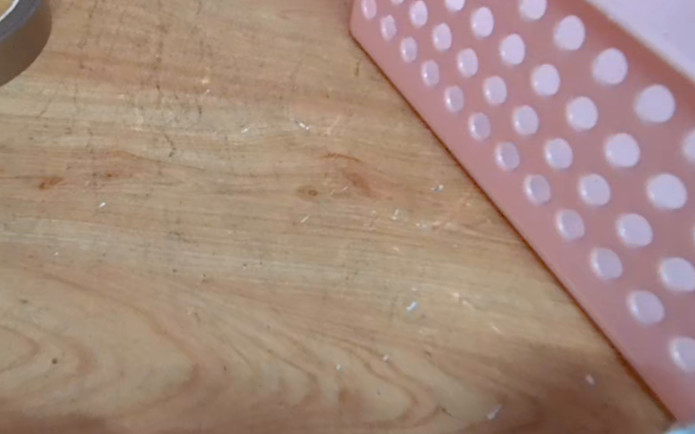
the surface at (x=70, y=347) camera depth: 17 centimetres.
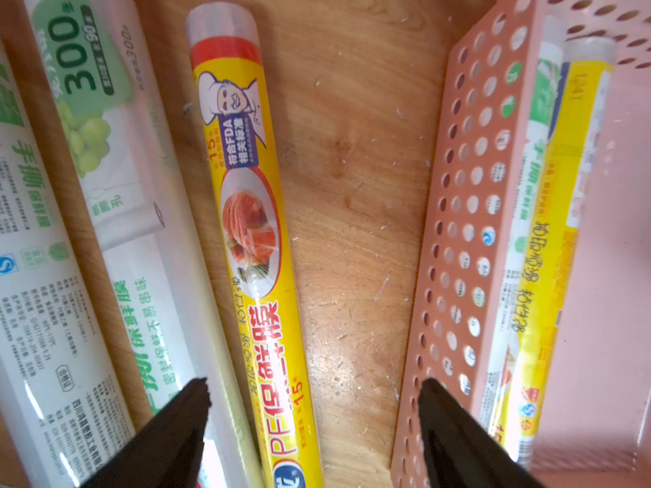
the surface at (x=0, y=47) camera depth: 13 centimetres.
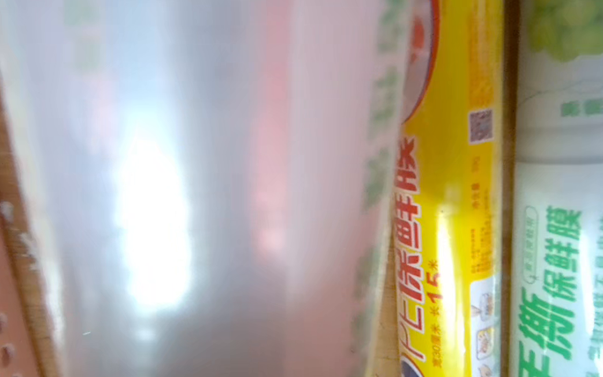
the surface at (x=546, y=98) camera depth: 16 centimetres.
